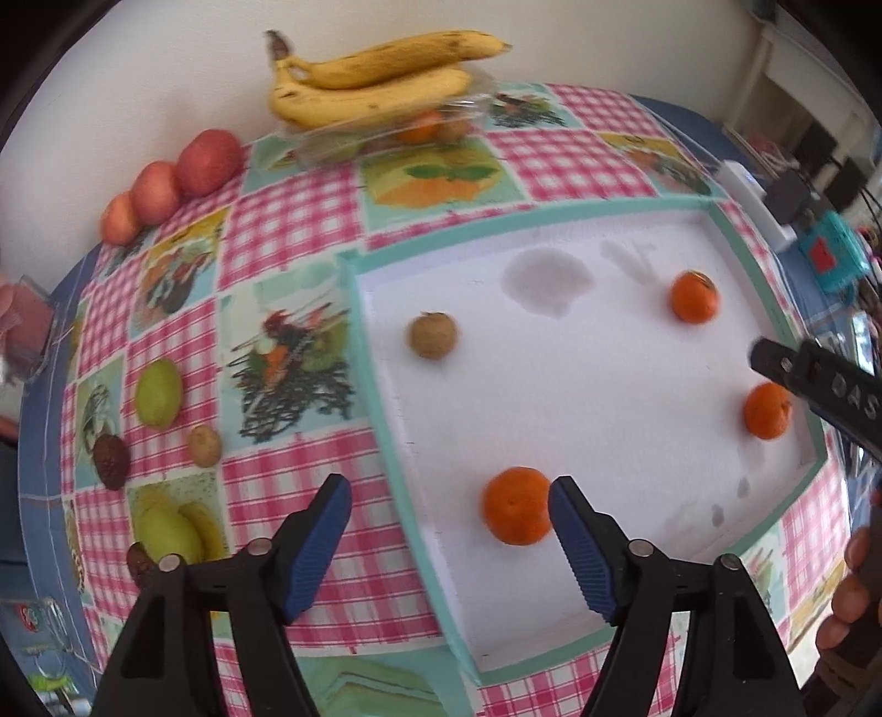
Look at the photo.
A gripper closing on the small brown fruit at (433, 335) needs an opening of about 2.5 centimetres.
The camera's distance to the white shallow tray comes out to 17.4 centimetres.
From where the picture was taken, the small brown fruit at (433, 335) is about 16.4 centimetres away.
